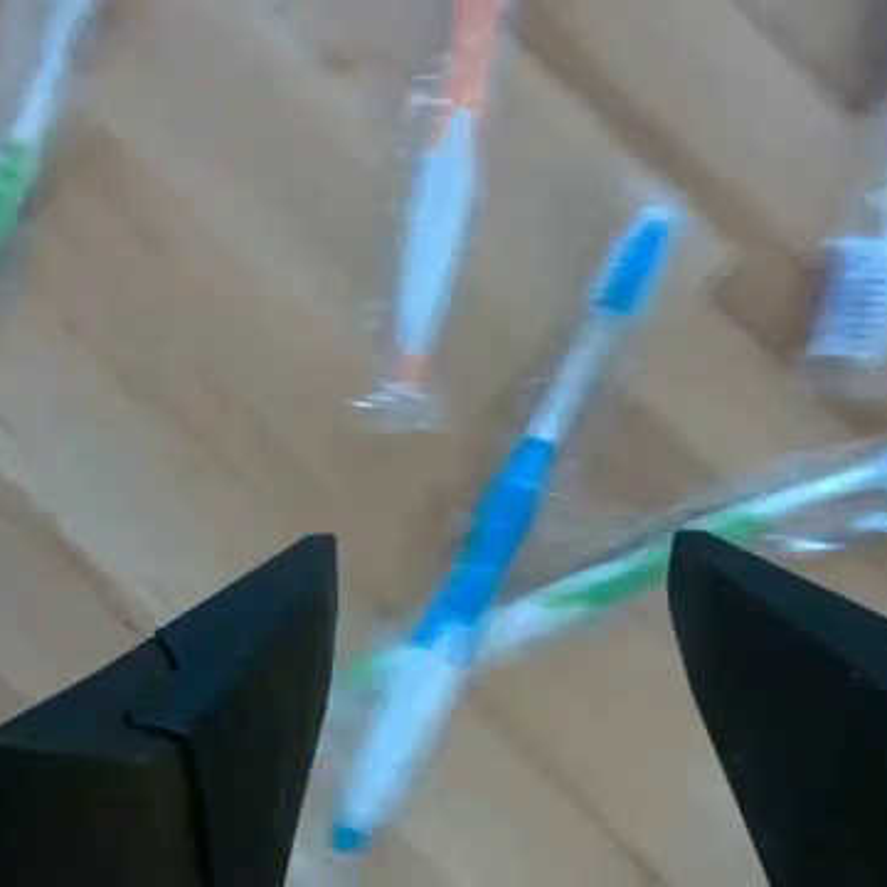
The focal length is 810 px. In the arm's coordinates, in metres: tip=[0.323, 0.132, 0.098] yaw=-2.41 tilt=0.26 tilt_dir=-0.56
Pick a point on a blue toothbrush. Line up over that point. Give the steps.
Blue toothbrush: at (511, 503)
Where the gripper would land: (516, 467)
Gap right in the image ≈ -0.001 m
Gap up in the image ≈ -0.009 m
Image right, in the arm's axes = (cos(yaw), sin(yaw)) = (cos(-2.41), sin(-2.41)) = (-0.744, -0.668)
Image up, in the arm's axes = (-sin(yaw), cos(yaw)) = (0.668, -0.744)
Move = gap right × image right + gap up × image up = -0.001 × (-0.744, -0.668) + (-0.009) × (0.668, -0.744) = (-0.005, 0.007) m
Target = tip + move = (0.323, 0.132) + (-0.005, 0.007) = (0.318, 0.139) m
Distance to move = √((-0.005)² + 0.007²) = 0.009 m
Lined up before moving (within 0.02 m)? 0.009 < 0.02, so yes
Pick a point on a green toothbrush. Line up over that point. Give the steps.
Green toothbrush: at (774, 503)
Where the gripper would land: (516, 467)
Gap right in the image ≈ 0.067 m
Gap up in the image ≈ -0.009 m
Image right, in the arm's axes = (cos(yaw), sin(yaw)) = (cos(-2.41), sin(-2.41)) = (-0.744, -0.668)
Image up, in the arm's axes = (-sin(yaw), cos(yaw)) = (0.668, -0.744)
Move = gap right × image right + gap up × image up = 0.067 × (-0.744, -0.668) + (-0.009) × (0.668, -0.744) = (-0.056, -0.038) m
Target = tip + move = (0.323, 0.132) + (-0.056, -0.038) = (0.267, 0.094) m
Distance to move = √((-0.056)² + (-0.038)²) = 0.068 m
Lined up before moving (within 0.02 m)? 0.068 ≥ 0.02, so no
